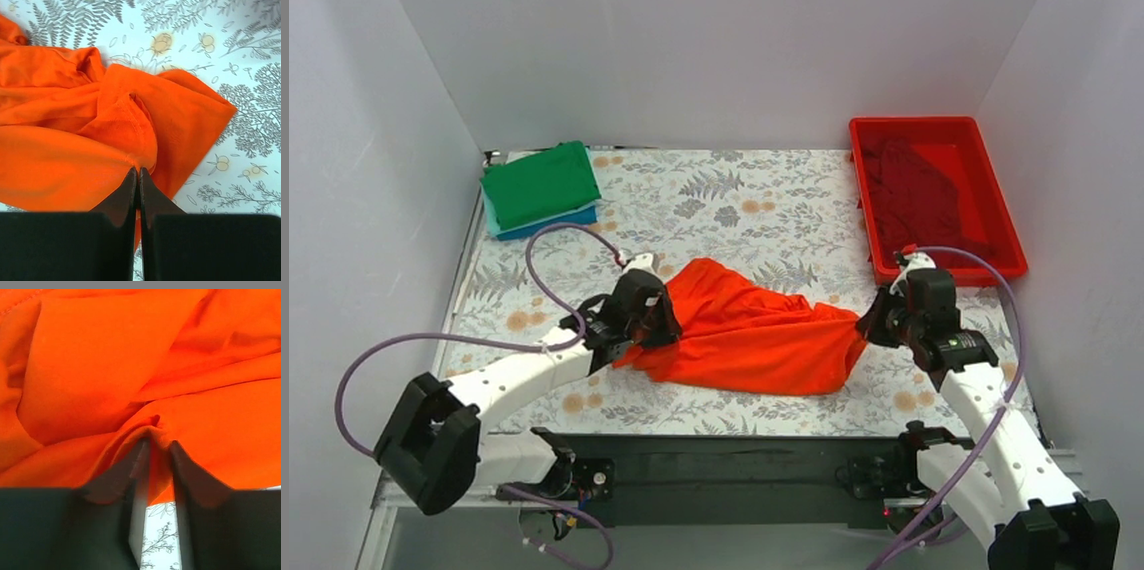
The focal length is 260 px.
In which direction and by how much should the end effector translate sideways to align with the cloth at x=232, y=418? (Unit: centimeters)
The side-to-side move that centers the gripper on the cloth at x=232, y=418 is 5.7 centimetres to the right.
I'd like the distance from the camera to the cloth at x=232, y=418. (Unit: centimeters)
The camera's distance to the cloth at x=232, y=418 comes out to 20.4 centimetres.
